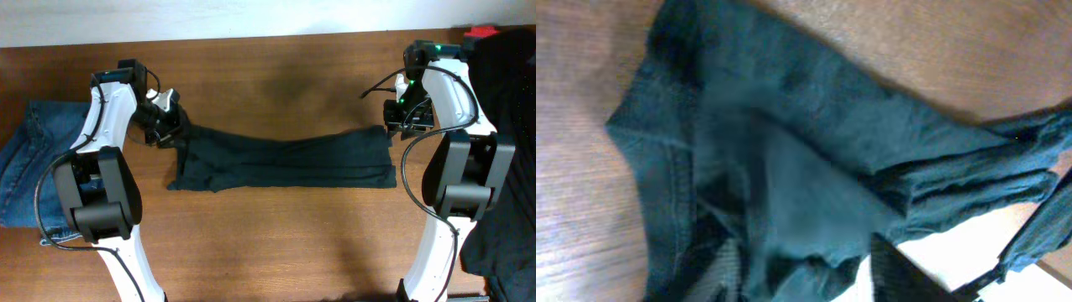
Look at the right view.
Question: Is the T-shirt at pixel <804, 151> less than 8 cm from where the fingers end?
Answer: yes

